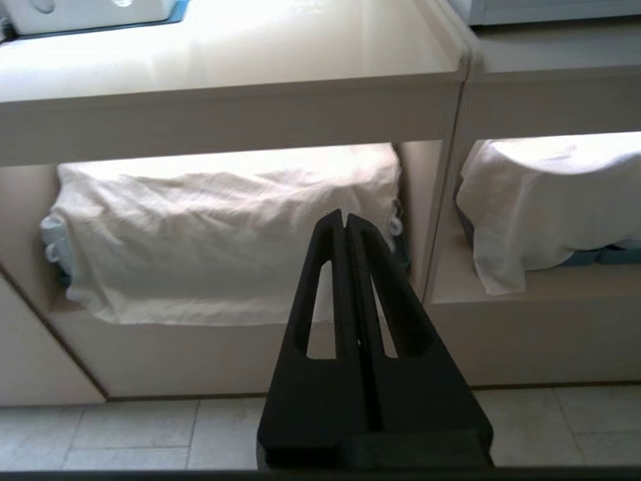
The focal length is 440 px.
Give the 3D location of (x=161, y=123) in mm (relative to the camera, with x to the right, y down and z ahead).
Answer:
(-223, -164, 608)

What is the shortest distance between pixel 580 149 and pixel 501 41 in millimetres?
353

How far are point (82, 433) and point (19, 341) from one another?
35.8 cm

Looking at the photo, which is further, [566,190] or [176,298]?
[176,298]

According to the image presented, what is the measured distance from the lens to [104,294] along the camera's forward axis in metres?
0.941

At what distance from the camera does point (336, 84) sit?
1.894ft

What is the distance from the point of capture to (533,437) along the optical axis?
111.6 centimetres

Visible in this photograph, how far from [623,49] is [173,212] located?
80.6 cm

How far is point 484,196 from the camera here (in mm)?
941

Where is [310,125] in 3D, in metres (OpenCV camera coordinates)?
(-0.015, -0.163, 0.620)

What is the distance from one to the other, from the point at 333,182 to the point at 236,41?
0.312 m

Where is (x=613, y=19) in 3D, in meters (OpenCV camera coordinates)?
(0.443, -0.333, 0.671)

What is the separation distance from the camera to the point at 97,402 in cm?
117.1

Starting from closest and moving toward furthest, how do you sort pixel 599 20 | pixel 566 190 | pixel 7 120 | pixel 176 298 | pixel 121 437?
pixel 7 120, pixel 599 20, pixel 566 190, pixel 176 298, pixel 121 437

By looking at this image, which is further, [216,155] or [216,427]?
[216,427]

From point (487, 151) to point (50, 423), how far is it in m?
1.320

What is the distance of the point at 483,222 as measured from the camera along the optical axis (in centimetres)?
97.2

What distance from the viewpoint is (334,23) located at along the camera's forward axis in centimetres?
73.7

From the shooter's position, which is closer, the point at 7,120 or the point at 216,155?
the point at 7,120

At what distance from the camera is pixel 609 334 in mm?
1021

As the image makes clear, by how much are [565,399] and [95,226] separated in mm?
1250

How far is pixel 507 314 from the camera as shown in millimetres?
953

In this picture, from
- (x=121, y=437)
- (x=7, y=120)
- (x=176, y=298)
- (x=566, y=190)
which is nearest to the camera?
(x=7, y=120)
